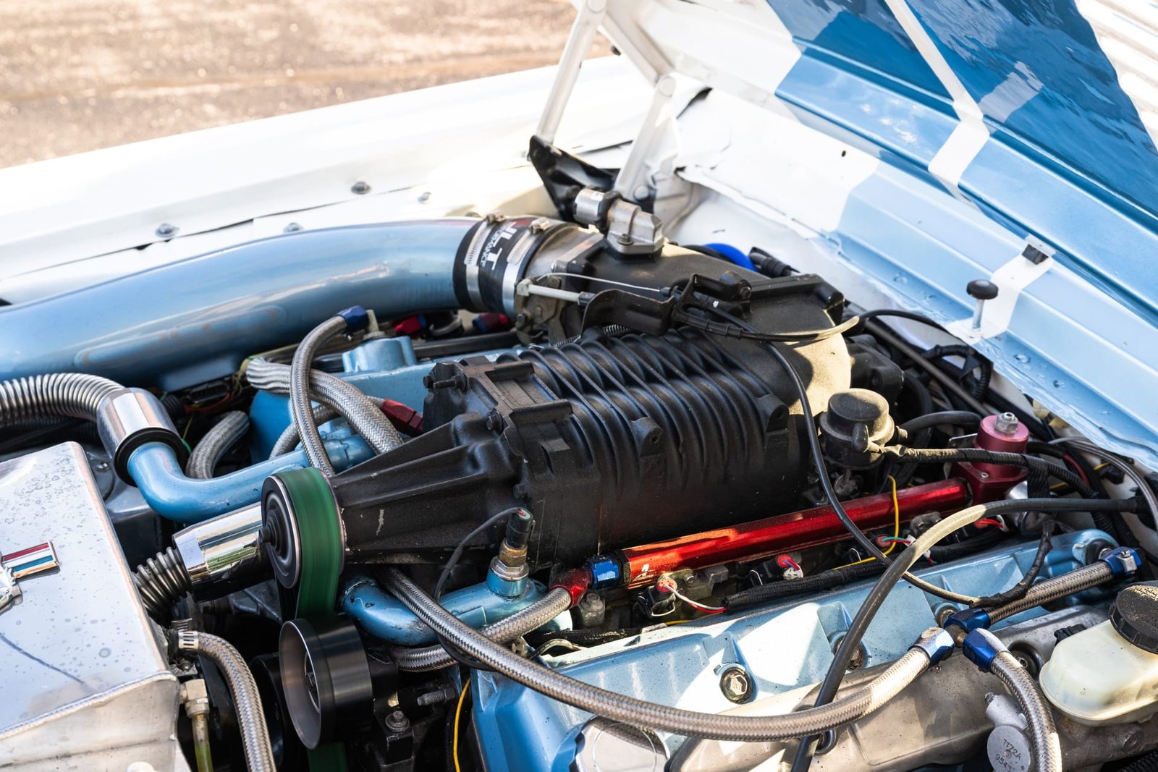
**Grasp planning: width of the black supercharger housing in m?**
0.27 m

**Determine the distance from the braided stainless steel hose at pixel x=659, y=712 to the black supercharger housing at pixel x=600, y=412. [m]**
0.28 m

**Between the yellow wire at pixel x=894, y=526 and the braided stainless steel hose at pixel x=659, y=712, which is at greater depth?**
the yellow wire

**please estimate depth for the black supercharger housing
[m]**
1.34 m

